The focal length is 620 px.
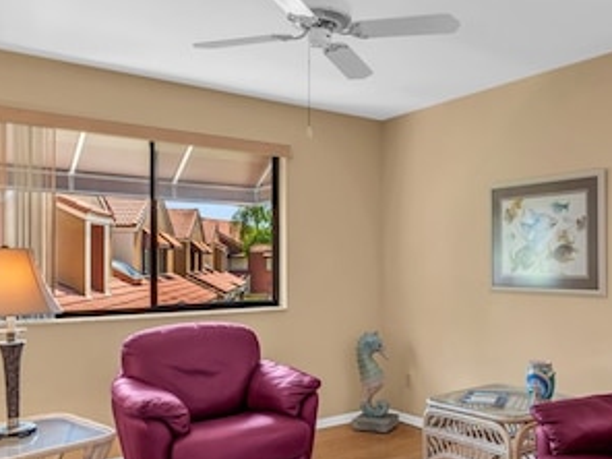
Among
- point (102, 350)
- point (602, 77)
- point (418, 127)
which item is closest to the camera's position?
point (602, 77)

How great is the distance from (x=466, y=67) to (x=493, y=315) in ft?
5.81

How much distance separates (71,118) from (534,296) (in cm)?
322

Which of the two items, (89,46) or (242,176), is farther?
(242,176)

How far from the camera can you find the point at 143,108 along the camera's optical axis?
14.7ft

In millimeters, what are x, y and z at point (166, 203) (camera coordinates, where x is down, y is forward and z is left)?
(-179, 4710, 967)

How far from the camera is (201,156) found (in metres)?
4.83

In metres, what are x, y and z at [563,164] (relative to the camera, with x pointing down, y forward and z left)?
(-0.43, 3.87, -1.71)

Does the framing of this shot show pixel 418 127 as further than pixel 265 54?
Yes

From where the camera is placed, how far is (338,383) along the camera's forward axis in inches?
204

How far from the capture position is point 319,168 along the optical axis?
17.1ft

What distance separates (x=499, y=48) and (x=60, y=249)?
308 centimetres

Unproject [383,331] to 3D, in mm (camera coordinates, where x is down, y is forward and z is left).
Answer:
(918, 5447, -715)

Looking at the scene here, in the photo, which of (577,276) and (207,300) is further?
(207,300)

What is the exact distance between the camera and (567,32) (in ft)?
10.8

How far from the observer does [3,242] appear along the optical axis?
406 centimetres

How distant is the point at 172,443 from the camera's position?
3098 mm

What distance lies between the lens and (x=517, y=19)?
3.16m

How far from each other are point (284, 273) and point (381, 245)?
3.27ft

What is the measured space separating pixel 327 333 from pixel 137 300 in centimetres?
153

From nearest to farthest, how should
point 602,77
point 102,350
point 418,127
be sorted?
1. point 602,77
2. point 102,350
3. point 418,127

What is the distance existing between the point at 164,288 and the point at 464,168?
7.85ft

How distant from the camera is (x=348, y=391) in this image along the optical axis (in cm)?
523
